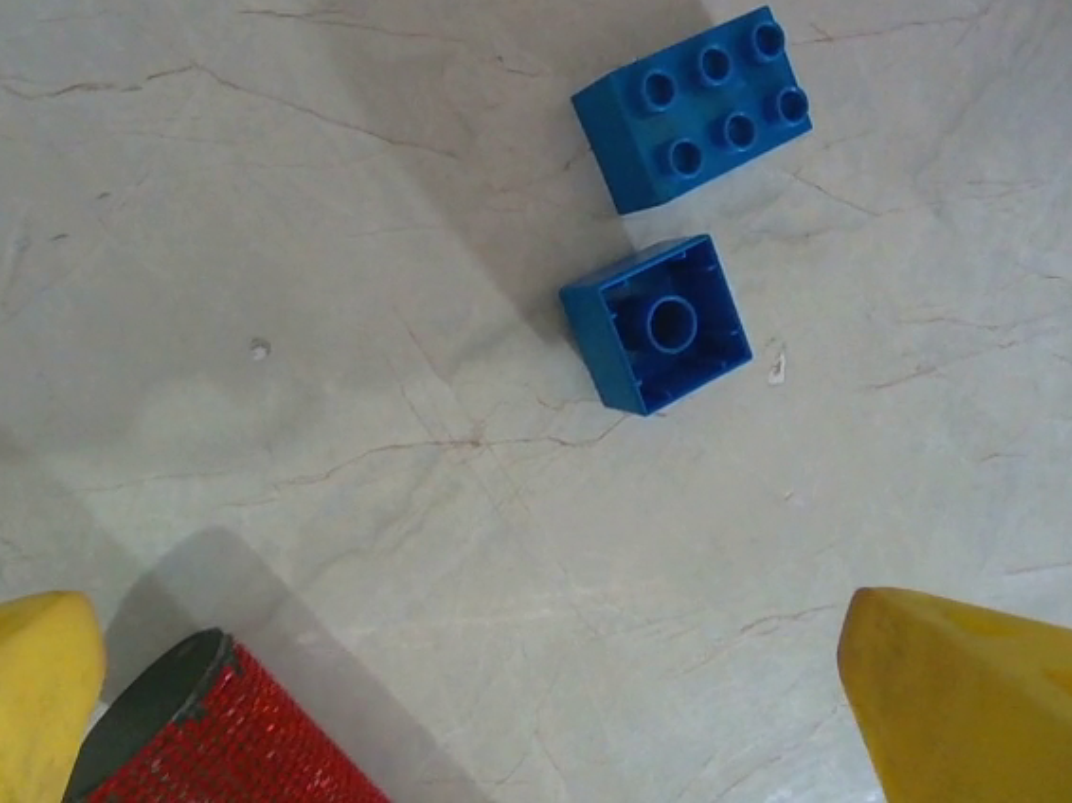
The blue lego @ (x=694, y=110) length?
(A) 1.2cm (B) 2.5cm (C) 5.0cm
Answer:
C
How broad is the blue lego @ (x=694, y=110)?
(A) 0.6cm (B) 1.4cm (C) 3.1cm
Answer:
C
